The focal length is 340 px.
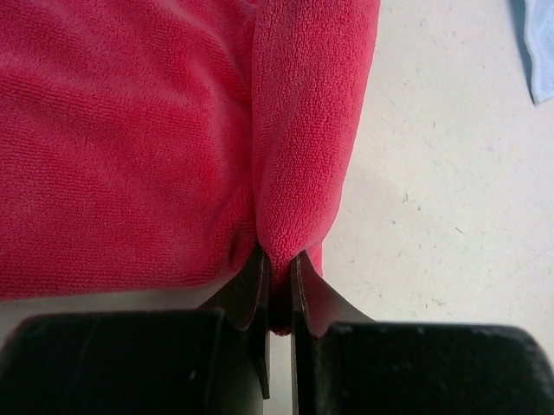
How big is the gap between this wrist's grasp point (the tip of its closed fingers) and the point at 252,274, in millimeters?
41

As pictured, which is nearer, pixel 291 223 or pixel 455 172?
pixel 291 223

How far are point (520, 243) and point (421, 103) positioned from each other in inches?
6.72

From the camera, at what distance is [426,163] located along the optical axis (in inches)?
9.68

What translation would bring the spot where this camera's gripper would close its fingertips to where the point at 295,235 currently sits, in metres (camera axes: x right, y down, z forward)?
(0.006, -0.009, -0.018)

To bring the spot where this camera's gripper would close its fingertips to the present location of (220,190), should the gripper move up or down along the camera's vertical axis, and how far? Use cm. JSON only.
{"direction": "up", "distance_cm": 2.8}

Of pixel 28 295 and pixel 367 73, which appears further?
pixel 367 73

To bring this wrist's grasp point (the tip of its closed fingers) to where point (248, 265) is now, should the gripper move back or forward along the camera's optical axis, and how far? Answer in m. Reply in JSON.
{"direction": "back", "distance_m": 0.032}

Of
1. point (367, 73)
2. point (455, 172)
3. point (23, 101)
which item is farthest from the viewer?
point (455, 172)

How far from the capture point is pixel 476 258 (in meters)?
0.272

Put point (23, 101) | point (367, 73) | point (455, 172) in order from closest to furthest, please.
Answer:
point (23, 101)
point (367, 73)
point (455, 172)

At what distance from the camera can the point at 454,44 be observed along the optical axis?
272mm

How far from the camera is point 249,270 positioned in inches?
4.47

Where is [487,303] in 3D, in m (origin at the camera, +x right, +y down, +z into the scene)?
(0.167, 0.075, 0.277)

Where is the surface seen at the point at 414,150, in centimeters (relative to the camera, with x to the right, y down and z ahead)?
(9.2, -4.4, 24.0)

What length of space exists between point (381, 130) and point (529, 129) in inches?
8.06

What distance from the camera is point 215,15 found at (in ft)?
0.521

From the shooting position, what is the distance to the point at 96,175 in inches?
5.18

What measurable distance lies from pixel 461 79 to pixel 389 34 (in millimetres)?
84

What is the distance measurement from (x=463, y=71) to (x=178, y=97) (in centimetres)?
24.1

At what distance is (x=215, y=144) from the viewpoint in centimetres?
15.3

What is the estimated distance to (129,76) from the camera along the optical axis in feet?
0.455

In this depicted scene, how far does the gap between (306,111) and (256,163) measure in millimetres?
30

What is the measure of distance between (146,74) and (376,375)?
5.87 inches

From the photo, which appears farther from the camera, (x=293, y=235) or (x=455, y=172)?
(x=455, y=172)

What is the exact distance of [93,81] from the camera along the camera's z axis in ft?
0.431

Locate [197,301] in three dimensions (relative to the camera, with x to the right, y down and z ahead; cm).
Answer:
(-3.9, 4.0, 15.5)
